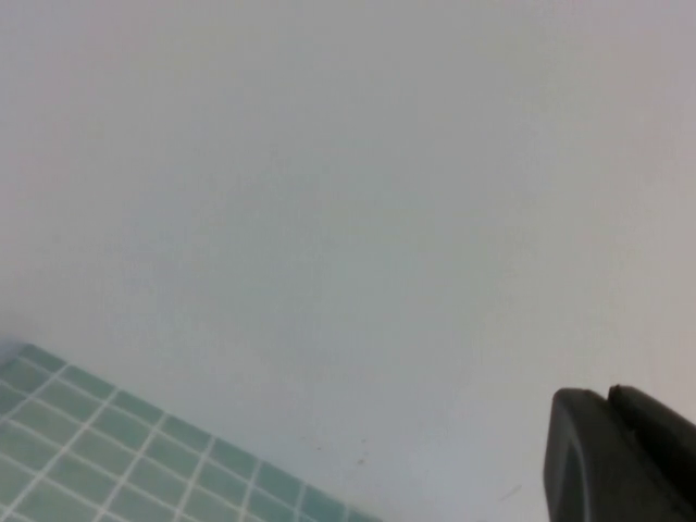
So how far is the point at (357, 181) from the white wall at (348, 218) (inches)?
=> 1.4 inches
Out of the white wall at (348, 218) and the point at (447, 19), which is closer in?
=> the point at (447, 19)
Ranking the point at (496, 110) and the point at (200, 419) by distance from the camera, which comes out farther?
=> the point at (200, 419)
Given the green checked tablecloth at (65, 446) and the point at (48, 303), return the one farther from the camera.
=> the point at (48, 303)
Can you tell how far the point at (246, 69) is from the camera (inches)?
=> 21.8 inches
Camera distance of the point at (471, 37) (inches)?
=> 20.3 inches
